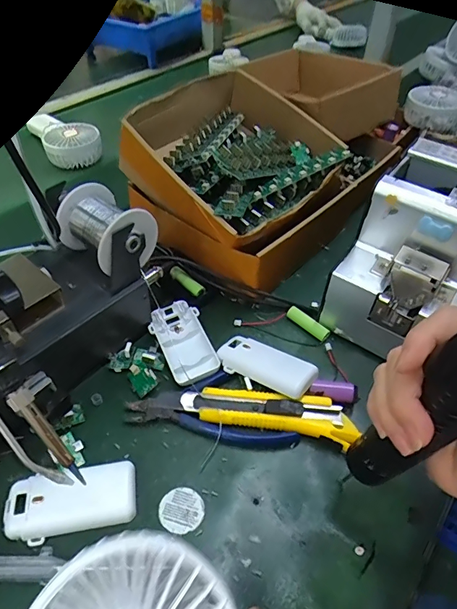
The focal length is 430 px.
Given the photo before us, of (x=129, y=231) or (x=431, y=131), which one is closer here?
(x=129, y=231)

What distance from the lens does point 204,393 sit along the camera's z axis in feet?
1.248

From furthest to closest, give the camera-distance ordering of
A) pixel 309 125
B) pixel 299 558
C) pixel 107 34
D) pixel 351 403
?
1. pixel 107 34
2. pixel 309 125
3. pixel 351 403
4. pixel 299 558

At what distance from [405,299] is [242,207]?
180 mm

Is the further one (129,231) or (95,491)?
(129,231)

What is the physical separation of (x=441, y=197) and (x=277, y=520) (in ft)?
0.973

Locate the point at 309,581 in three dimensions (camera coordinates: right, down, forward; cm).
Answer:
(5.7, 19.4, 30.0)

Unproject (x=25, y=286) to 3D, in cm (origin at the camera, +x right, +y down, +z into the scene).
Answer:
(-17.1, -1.6, 35.9)

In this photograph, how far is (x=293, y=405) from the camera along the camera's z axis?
0.369 meters

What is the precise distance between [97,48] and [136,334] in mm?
933

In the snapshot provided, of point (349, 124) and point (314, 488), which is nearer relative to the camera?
point (314, 488)

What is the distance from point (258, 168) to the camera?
47.1 centimetres

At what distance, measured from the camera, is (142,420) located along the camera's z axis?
36.9 centimetres

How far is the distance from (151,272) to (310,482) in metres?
0.241

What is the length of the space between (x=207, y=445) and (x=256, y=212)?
0.246 m

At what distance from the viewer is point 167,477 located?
1.127 feet

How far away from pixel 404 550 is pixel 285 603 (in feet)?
0.325

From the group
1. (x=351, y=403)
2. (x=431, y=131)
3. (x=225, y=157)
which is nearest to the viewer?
(x=351, y=403)

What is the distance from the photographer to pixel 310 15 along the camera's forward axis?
114.0 centimetres

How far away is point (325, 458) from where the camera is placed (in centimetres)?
36.2

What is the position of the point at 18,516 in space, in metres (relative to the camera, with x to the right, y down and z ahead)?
(-0.153, 0.154, 0.311)

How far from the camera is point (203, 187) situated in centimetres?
45.8

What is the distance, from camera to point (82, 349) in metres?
0.389
